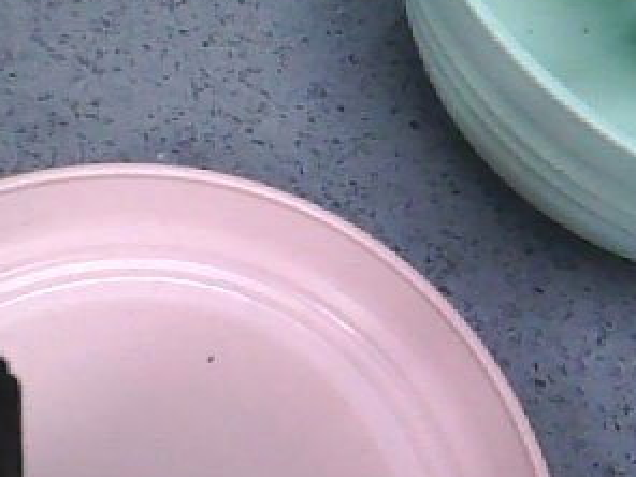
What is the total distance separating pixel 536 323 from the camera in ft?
0.970

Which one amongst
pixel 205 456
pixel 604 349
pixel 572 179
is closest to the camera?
pixel 572 179

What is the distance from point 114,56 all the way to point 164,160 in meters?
0.038

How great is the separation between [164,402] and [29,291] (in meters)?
0.044

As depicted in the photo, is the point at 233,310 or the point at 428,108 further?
the point at 428,108

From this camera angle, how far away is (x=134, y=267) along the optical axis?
276 millimetres

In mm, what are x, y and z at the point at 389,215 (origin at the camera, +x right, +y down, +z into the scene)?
(21, -7, 303)

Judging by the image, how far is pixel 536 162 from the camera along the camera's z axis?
0.771 feet

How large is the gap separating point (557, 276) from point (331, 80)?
0.295ft

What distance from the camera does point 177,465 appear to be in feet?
0.860

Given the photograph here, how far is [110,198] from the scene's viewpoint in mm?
269

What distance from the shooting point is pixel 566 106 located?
20.8 cm

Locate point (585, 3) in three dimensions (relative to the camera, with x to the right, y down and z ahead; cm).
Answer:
(8.8, -7.7, 33.9)

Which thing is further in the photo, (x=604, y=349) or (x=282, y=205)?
(x=604, y=349)

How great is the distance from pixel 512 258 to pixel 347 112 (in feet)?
0.216

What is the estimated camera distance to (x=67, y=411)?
26.3 cm

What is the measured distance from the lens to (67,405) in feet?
0.867
